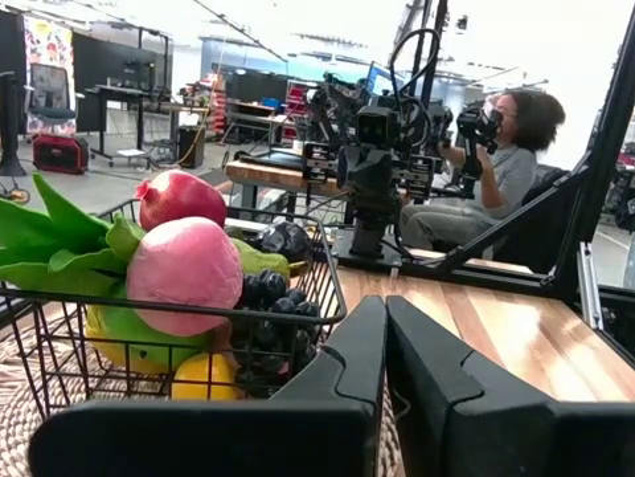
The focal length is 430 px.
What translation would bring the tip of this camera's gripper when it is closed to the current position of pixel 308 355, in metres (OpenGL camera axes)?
(-0.025, -0.065, -0.205)

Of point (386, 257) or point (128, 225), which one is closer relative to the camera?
point (128, 225)

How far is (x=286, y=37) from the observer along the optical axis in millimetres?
4765

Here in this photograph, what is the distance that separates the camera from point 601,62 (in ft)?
12.917

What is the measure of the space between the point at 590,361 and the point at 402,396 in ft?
1.880

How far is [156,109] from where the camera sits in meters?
5.142

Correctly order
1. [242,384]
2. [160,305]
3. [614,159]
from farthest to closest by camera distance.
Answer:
[614,159], [242,384], [160,305]

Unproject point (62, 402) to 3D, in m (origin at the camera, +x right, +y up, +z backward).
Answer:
(-0.203, -0.131, -0.356)

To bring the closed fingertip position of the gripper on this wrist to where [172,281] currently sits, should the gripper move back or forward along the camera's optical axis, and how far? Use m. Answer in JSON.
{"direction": "forward", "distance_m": 0.156}

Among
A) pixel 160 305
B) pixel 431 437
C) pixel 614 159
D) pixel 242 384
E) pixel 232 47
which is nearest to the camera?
pixel 431 437

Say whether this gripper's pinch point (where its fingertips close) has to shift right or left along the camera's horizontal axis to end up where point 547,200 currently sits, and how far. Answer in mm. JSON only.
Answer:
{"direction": "right", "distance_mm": 369}

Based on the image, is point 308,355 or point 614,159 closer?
point 308,355

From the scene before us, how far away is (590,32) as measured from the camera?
12.786 ft

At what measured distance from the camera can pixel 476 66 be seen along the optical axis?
4336mm

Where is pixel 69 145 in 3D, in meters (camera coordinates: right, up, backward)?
(-2.462, 0.929, -4.460)

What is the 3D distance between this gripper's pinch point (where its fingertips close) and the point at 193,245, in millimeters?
187

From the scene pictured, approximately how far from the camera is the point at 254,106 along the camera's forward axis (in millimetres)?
5041

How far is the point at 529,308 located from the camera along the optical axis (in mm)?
671

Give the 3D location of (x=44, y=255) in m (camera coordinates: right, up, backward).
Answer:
(-0.168, -0.010, -0.278)

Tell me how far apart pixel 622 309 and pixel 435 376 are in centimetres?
83.1

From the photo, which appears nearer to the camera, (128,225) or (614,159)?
(128,225)

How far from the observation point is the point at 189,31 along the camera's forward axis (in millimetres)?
4939

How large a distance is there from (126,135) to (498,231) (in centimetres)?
539.9

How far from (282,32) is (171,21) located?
1262 mm

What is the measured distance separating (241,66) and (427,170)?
4.913 meters

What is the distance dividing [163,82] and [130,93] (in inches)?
15.14

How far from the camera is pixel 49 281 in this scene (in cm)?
25.8
